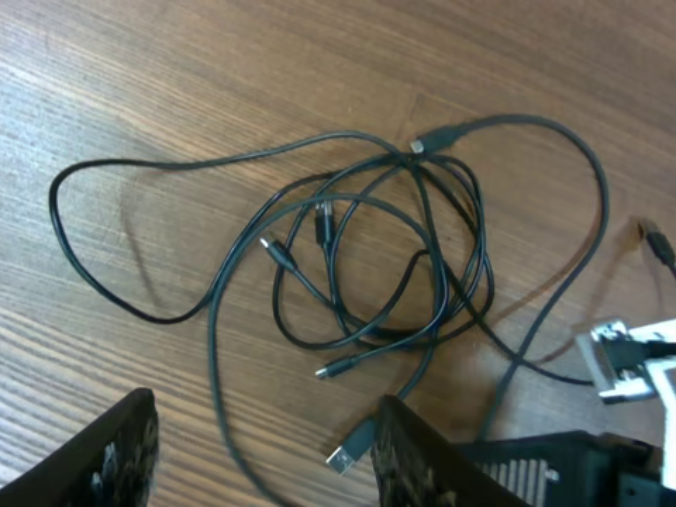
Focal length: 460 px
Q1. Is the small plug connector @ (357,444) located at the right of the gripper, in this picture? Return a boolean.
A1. true

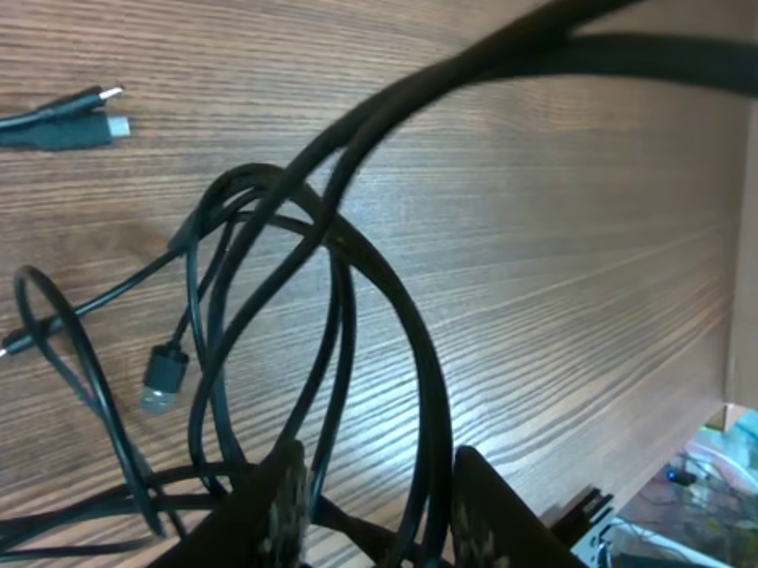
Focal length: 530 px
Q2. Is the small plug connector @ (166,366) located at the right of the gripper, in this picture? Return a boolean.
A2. false

